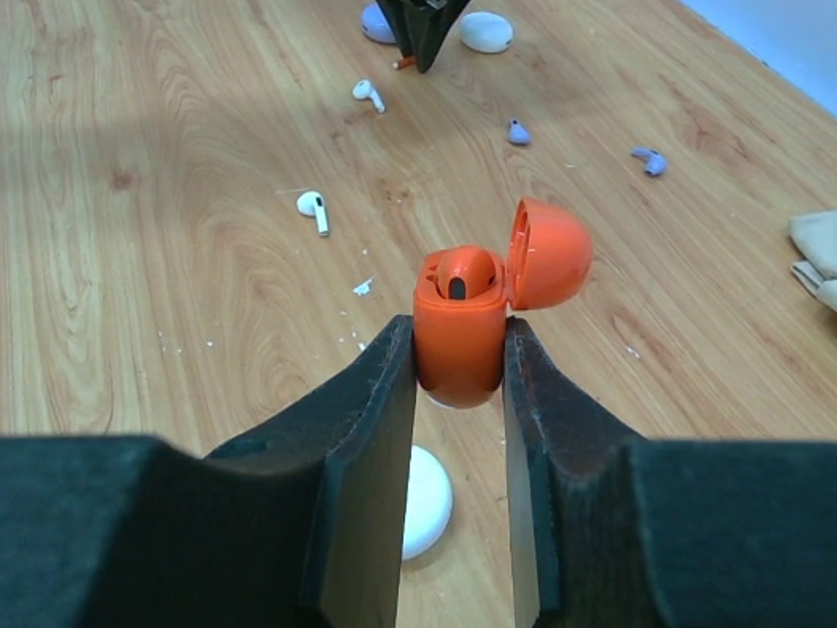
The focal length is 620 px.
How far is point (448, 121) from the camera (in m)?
0.481
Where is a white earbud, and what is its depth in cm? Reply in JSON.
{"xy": [310, 204], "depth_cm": 38.6}
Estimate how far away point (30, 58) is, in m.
0.458
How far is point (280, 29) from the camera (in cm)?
53.5
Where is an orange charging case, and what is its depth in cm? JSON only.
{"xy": [466, 288], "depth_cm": 13.2}
